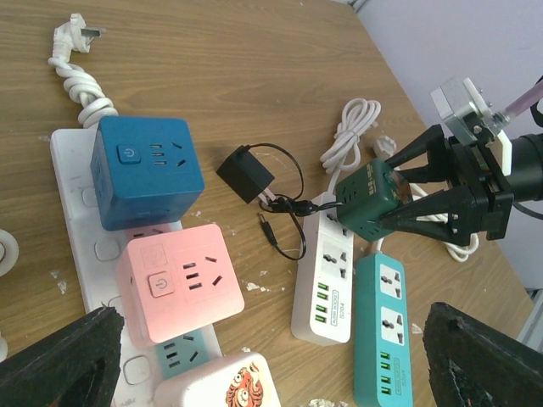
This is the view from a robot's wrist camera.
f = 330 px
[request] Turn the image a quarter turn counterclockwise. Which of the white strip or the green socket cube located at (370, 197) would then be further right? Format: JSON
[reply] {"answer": "the white strip"}
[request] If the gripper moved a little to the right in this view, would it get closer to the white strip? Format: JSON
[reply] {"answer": "yes"}
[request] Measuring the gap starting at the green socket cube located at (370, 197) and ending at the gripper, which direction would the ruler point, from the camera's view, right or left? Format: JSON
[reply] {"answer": "left"}
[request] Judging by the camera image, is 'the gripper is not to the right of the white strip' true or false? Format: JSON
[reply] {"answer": "true"}
